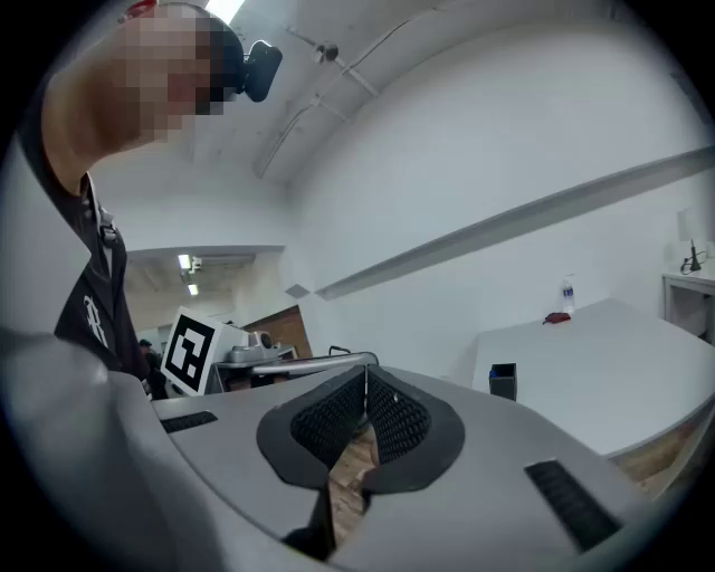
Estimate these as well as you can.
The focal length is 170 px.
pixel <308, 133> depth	1227 millimeters.
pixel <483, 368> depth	595 millimeters.
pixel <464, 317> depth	947 millimeters.
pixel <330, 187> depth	1348 millimeters.
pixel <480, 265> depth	858 millimeters.
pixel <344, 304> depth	1540 millimeters.
